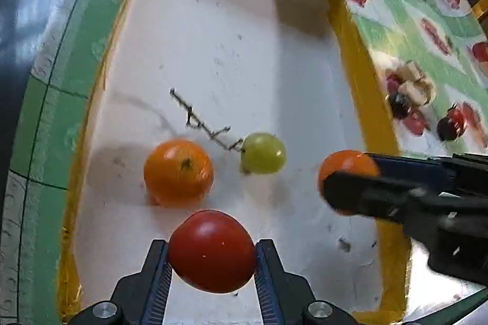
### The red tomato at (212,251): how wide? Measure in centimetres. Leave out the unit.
3.2

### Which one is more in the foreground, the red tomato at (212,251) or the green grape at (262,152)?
red tomato

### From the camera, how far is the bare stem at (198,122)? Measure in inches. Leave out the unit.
7.8

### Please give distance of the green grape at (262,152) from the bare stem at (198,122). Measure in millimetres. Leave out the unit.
44

